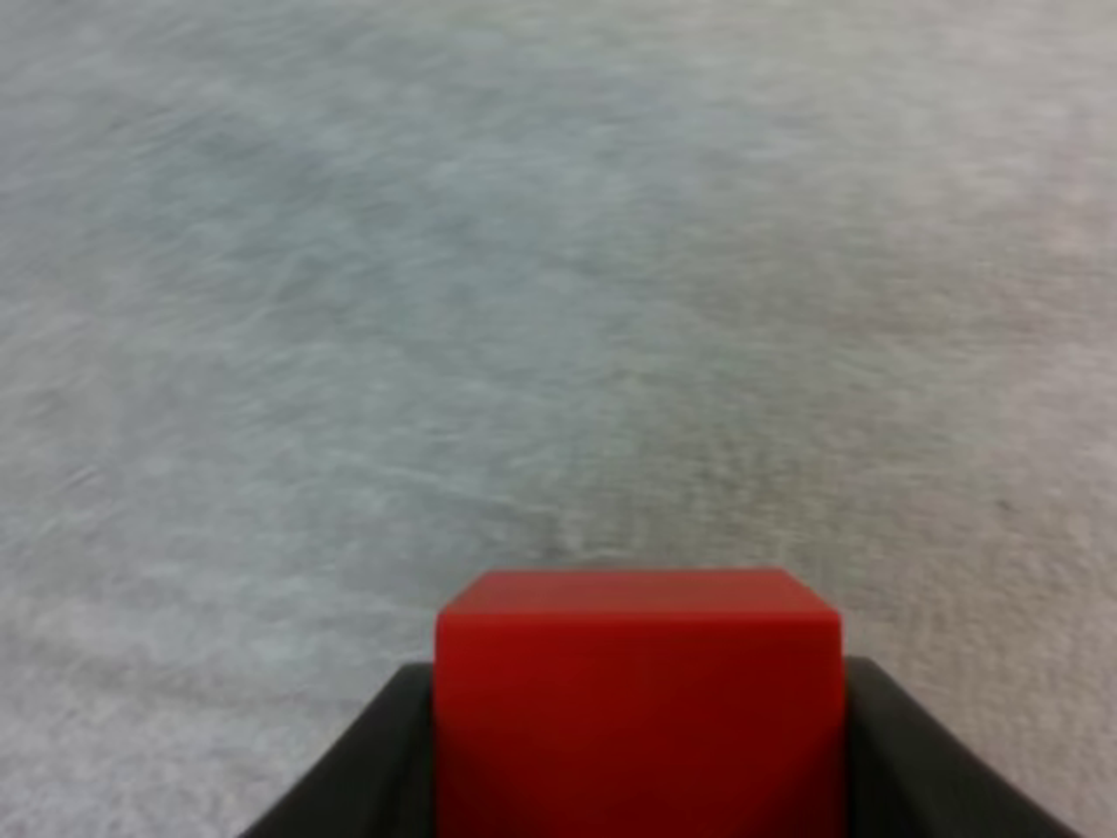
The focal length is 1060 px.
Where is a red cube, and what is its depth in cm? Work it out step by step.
Position in the image: (657, 702)
Edges: (435, 703), (843, 703)
Size in pixels = 843 - 435 = 408 px
True size ≈ 3.9 cm
Depth = focal length · true size / size in pixels = 1060 · 3.9 / 408 = 10.1 cm
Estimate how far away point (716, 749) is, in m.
0.102
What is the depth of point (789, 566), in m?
0.313
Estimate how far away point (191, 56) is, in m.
0.312
